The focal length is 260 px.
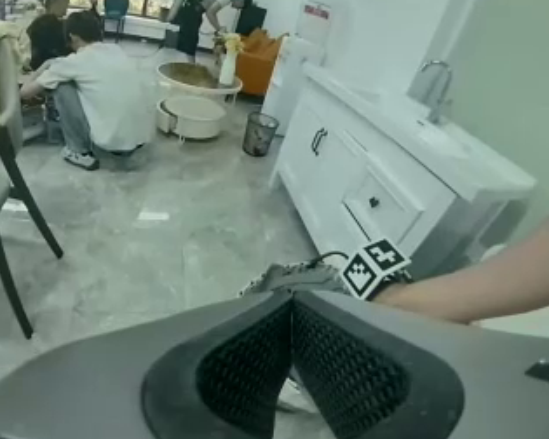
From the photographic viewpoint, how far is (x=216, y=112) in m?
1.861

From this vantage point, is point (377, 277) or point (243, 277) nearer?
point (377, 277)

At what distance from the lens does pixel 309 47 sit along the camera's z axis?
72.10 inches

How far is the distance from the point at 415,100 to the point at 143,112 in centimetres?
148.1

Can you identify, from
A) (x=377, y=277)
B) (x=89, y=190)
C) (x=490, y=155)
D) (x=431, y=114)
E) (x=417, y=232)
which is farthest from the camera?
(x=89, y=190)

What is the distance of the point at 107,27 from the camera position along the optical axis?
3.252m

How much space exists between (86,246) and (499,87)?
198.2 cm

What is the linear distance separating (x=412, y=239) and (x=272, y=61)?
242.9cm

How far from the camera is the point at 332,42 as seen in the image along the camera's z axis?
1825mm

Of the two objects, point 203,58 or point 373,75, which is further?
point 203,58

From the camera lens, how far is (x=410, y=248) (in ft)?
2.389

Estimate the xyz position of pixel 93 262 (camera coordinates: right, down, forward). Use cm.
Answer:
(-73.9, 20.0, 98.8)

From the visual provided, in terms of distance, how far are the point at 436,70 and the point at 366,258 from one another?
1.324 metres

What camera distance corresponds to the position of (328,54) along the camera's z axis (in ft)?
6.191

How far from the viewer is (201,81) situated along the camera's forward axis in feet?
5.150

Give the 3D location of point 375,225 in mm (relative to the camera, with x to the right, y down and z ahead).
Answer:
(337, 27, 853)

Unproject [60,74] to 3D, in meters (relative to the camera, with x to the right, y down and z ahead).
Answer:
(-1.064, -0.651, 0.956)

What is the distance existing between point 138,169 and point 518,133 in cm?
197.4

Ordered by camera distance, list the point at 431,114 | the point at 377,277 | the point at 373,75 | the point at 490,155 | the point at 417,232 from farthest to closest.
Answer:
the point at 373,75 → the point at 431,114 → the point at 490,155 → the point at 417,232 → the point at 377,277

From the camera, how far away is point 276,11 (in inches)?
118.39

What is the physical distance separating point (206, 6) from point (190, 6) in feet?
0.814

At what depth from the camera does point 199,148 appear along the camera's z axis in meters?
1.815

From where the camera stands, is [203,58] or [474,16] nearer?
[474,16]
